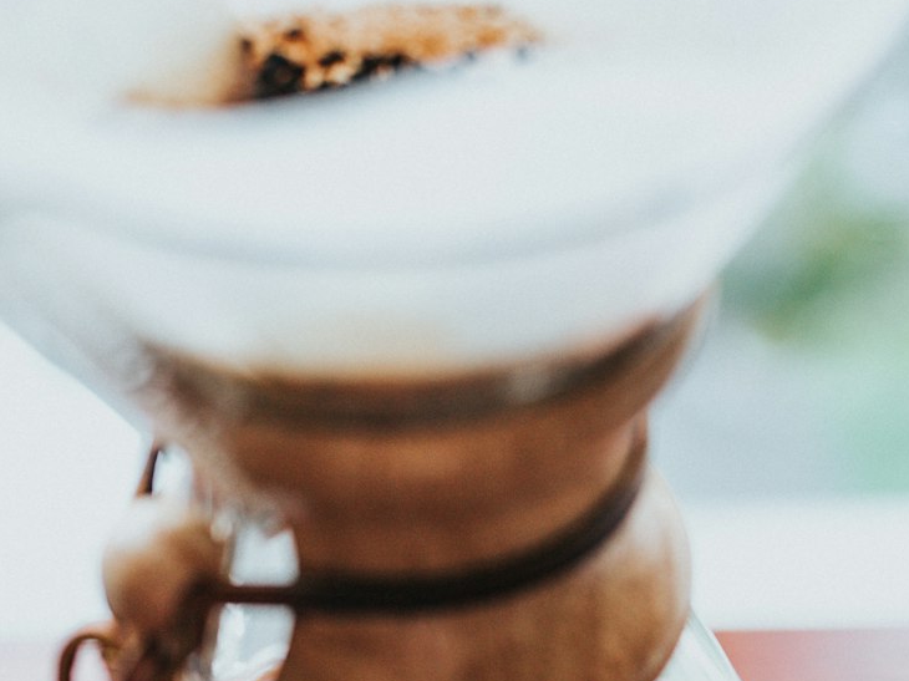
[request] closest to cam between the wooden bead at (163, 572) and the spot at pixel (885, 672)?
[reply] The wooden bead at (163, 572).
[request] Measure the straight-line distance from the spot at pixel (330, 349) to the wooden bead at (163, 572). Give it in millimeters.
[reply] Roughly 43 millimeters.
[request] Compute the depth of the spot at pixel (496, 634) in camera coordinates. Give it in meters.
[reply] Roughly 0.387 meters.
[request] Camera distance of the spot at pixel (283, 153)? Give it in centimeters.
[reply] Roughly 34.0 centimeters.
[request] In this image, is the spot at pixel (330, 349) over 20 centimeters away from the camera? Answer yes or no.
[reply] Yes.
